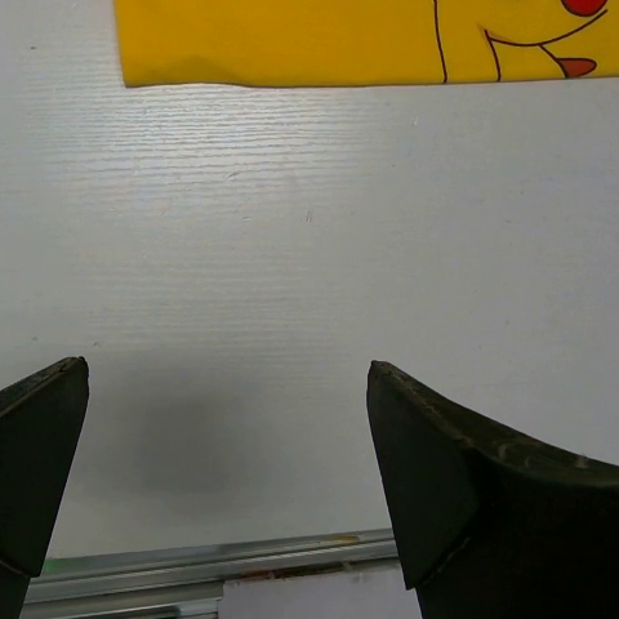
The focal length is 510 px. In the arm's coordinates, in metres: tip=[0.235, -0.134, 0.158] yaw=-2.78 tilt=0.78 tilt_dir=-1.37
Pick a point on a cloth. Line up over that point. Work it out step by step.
Cloth: at (225, 41)
Where the gripper would land: (197, 314)
Error right in the image: about 0.016 m
Error up in the image: about 0.150 m
Image right, in the arm's axes = (cos(yaw), sin(yaw)) = (cos(-2.78), sin(-2.78)) = (-0.935, -0.354)
Image up, in the arm's axes = (-sin(yaw), cos(yaw)) = (0.354, -0.935)
Move = error right * image right + error up * image up = 0.016 * (-0.935, -0.354) + 0.150 * (0.354, -0.935) = (0.038, -0.146) m
Goal = tip + move = (0.235, -0.134) + (0.038, -0.146) = (0.273, -0.280) m
Length of the move = sqrt(0.038^2 + (-0.146)^2) = 0.151 m
Lined up before the move (within 0.02 m)? 0.151 >= 0.02, so no
